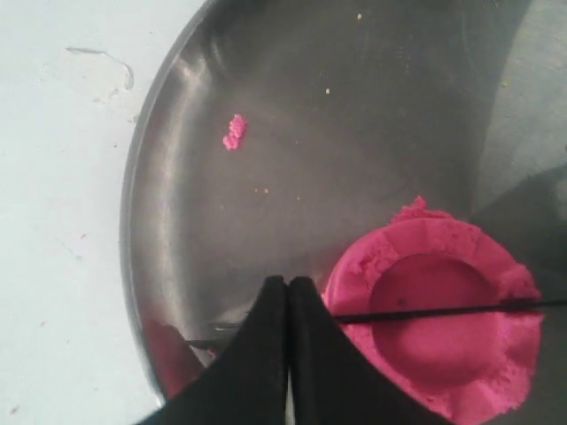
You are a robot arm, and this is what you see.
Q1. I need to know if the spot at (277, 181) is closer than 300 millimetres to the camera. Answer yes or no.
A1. yes

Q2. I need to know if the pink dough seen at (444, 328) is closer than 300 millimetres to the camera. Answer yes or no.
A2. yes

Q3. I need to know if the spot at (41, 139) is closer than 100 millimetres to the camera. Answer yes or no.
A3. no

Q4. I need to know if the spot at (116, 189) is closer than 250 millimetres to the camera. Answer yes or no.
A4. yes

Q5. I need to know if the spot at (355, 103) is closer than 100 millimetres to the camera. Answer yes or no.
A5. no

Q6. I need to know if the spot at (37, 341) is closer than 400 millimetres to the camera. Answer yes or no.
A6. yes

